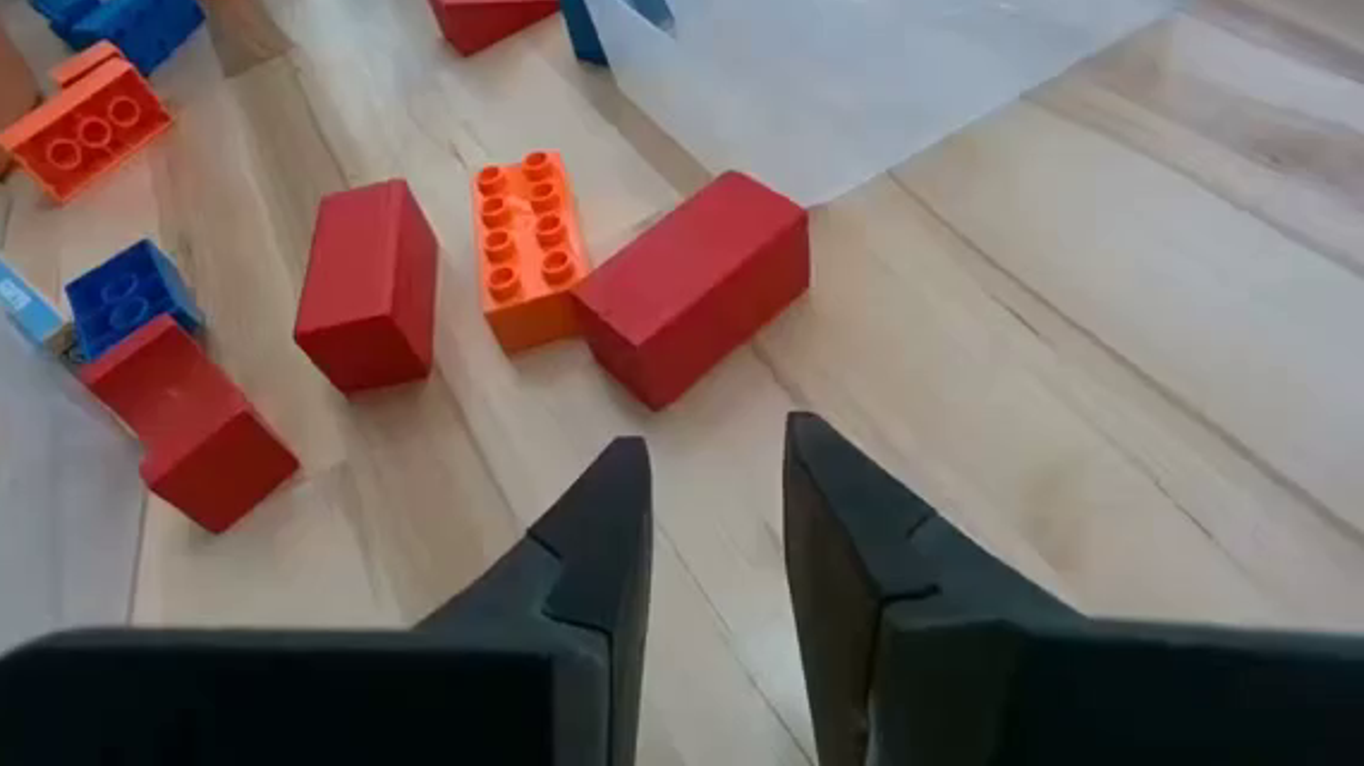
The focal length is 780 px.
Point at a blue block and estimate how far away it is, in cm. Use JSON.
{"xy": [149, 15], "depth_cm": 40.7}
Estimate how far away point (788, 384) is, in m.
0.20
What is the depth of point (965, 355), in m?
0.20
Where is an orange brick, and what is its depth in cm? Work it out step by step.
Location: (532, 250)
Endpoints: (480, 261), (580, 239)
Span in pixels = √((580 − 480)² + (261 − 239)²) = 102 px
Actual span ≈ 3.1 cm
Distance = focal length × actual span ÷ span in pixels = 780 × 3.1 ÷ 102 = 23.7 cm
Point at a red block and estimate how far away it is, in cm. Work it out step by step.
Location: (680, 298)
Endpoints: (653, 228), (745, 339)
Span in pixels = √((745 − 653)² + (339 − 228)²) = 144 px
Actual span ≈ 3.9 cm
Distance = focal length × actual span ÷ span in pixels = 780 × 3.9 ÷ 144 = 21.1 cm
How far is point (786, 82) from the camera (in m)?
0.21
